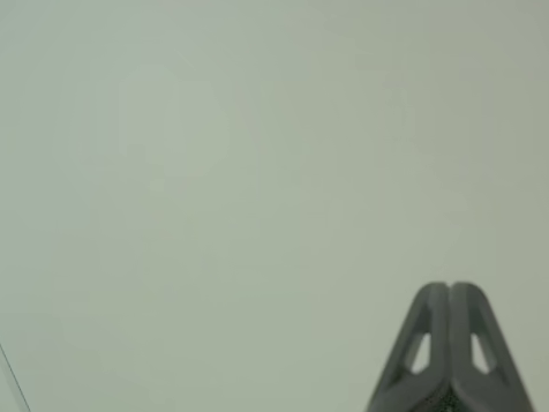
Prompt: Pixel (486, 251) nearer to the lens than pixel (305, 380)? (yes/no)
Response: yes

Prompt: How far is pixel (270, 299) from pixel (305, 380) (centimeters)? Just the number.
Response: 14.9

Prompt: Range to pixel (535, 110) (centimeters)? Just the number.
Response: 60.7

Prompt: which one is more distant pixel (475, 171) or pixel (290, 352)
Response: pixel (290, 352)

Prompt: Tell me if pixel (270, 299) is beyond 100cm from the camera. (yes/no)
Response: no

Prompt: For this image, determine the depth of pixel (151, 133). Answer in centimeters. Just the number.
Response: 76.3

